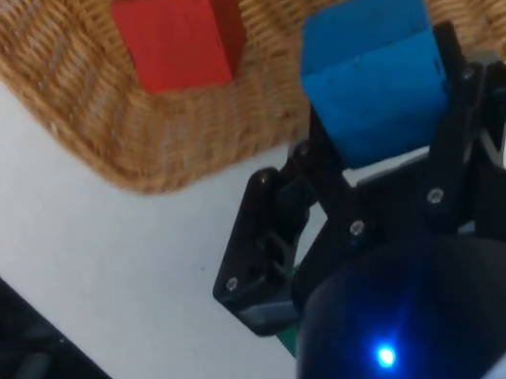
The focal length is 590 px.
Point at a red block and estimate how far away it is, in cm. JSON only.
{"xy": [177, 13], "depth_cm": 28.4}
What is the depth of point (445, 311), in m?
0.108
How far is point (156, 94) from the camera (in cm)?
37.7
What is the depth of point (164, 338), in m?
0.549
